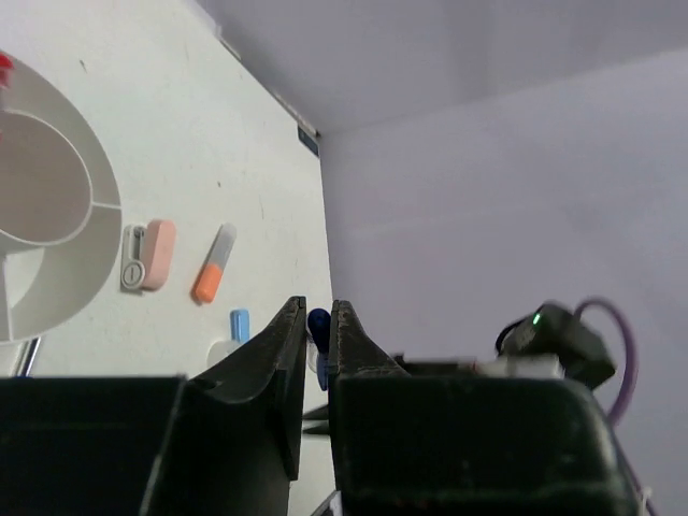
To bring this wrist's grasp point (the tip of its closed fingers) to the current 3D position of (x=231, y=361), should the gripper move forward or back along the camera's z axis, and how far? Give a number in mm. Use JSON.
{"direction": "back", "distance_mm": 60}

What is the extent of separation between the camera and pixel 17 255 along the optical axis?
27.5 cm

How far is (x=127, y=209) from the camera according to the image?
39.5 centimetres

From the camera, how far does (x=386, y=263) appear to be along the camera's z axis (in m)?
0.918

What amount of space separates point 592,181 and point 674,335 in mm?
309

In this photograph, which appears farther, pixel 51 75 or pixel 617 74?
pixel 617 74

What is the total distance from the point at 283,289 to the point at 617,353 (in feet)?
1.992

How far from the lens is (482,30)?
68.8 cm

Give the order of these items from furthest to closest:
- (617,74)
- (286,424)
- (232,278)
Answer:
(617,74) > (232,278) > (286,424)

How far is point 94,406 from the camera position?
0.033 meters

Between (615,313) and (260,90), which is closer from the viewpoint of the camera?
(260,90)

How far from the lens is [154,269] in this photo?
373 millimetres

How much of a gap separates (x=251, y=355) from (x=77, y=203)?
177mm

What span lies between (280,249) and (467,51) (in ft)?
1.568

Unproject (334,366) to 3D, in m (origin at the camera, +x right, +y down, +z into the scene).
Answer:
(0.000, 0.021, 0.087)

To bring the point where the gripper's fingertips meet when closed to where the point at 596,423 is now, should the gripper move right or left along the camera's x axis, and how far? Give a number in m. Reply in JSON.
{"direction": "right", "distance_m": 0.028}

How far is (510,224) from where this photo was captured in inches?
33.30

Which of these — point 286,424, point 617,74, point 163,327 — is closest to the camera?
point 286,424

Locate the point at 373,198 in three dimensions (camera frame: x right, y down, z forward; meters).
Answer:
(0.084, -0.143, 0.947)

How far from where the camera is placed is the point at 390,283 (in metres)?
0.909

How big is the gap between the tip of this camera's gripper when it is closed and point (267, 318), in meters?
0.480

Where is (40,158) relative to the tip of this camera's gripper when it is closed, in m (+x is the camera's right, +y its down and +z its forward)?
(-0.142, -0.068, 0.059)

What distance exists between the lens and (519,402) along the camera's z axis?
33mm

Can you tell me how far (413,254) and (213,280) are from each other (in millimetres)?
524

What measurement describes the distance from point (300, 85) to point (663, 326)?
78.4 centimetres

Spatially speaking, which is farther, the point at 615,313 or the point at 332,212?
the point at 332,212

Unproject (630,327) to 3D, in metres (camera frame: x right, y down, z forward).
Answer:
(0.529, 0.117, 0.749)
